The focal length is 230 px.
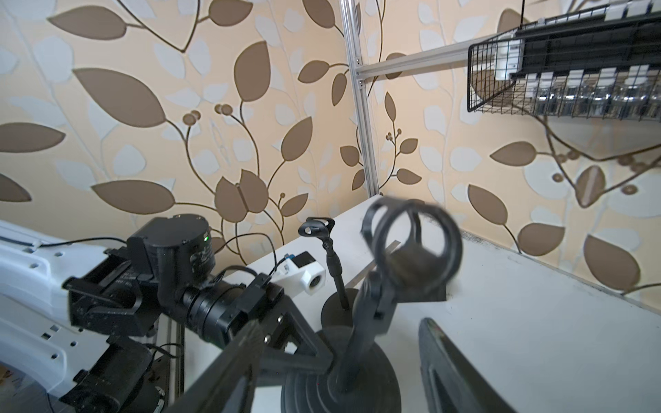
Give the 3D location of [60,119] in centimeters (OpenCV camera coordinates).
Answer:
(-56.8, -15.9, 47.7)

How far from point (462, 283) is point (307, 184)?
1.719 feet

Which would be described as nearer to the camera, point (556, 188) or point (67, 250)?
point (67, 250)

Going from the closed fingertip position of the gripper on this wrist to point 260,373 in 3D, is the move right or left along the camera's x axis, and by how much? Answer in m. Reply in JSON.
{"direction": "left", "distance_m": 0.076}

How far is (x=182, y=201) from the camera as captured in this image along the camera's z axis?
62.4 centimetres

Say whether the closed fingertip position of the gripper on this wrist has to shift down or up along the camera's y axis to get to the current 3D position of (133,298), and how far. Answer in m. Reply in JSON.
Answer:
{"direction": "down", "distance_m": 0.049}

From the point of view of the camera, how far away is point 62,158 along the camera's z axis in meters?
0.49

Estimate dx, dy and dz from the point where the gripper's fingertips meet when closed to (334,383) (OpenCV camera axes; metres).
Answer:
(-0.002, 0.103, 0.115)

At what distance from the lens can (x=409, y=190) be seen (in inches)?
30.11

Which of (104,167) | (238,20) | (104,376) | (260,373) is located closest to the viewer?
(260,373)

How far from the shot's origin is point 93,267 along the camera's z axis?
259mm

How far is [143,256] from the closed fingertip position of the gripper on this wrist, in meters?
0.24

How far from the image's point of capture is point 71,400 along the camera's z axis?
308mm

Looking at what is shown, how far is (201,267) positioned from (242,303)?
0.214 feet

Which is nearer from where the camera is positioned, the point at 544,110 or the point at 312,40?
the point at 544,110

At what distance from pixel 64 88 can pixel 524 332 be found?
96.5cm

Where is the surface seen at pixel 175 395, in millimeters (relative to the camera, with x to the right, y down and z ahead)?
(-296, 332, 425)

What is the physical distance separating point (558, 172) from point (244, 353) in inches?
22.40

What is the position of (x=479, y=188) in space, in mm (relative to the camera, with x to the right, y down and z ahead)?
(350, -32, 563)

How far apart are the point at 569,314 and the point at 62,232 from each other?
1.03 meters

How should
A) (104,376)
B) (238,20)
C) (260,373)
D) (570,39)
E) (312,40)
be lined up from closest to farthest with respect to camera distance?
(260,373)
(570,39)
(104,376)
(238,20)
(312,40)

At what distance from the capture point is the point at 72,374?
1.004 ft

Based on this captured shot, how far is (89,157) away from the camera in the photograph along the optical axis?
0.51 meters

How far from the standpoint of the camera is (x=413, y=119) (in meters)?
0.65

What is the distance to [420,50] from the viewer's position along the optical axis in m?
0.58

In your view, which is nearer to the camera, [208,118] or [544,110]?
[544,110]

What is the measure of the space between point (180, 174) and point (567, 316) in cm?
86.6
